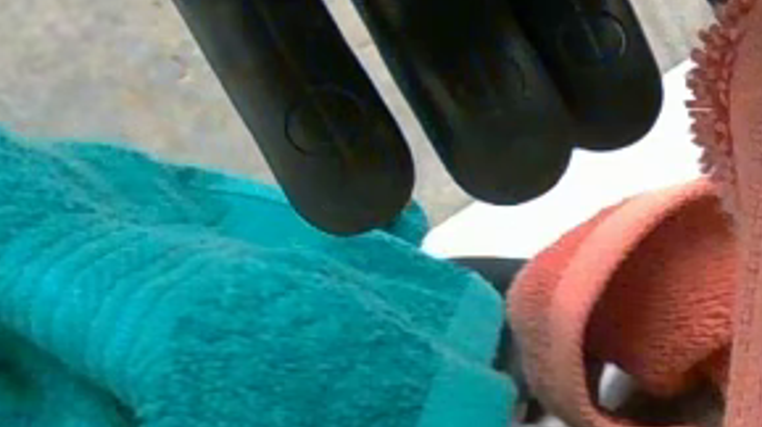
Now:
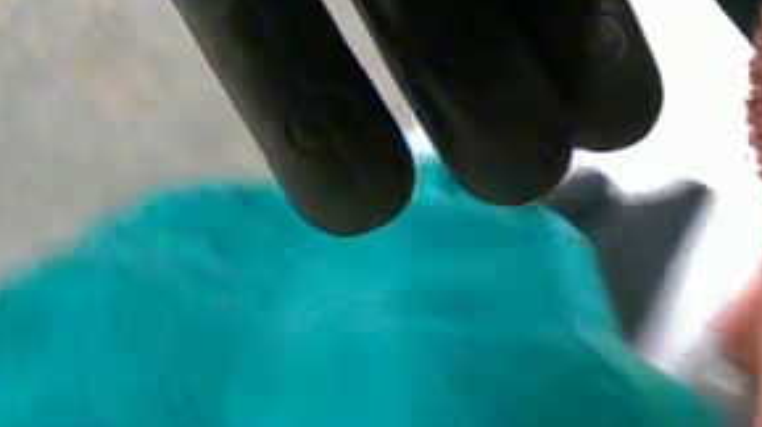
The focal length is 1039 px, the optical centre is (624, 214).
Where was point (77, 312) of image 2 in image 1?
out of view
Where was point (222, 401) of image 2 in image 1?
[19, 256]
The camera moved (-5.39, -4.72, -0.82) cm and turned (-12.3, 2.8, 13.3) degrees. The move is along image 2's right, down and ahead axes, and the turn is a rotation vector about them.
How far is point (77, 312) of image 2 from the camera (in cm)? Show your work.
In image 1: out of view, so can't triangulate
Estimated depth ≈ 23.5 cm
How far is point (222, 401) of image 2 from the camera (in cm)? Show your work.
In image 1: (19, 256)
Lens distortion: small
With the camera's turn undone = (19, 256) rotated by (12.3, -2.8, -13.3) degrees = (-50, 181)
Shift in x = -50 - 222 = -272 px
Pixels from centre = -50 - 624 = -674 px
Depth = (focal length × move right - pixels from centre × move ahead) / shift = (1039 × (-5.39) - (-674) × (-0.82)) / (-272) = (-5600.21 - 552.68) / (-272) = -6152.89 / (-272) = 22.6 cm
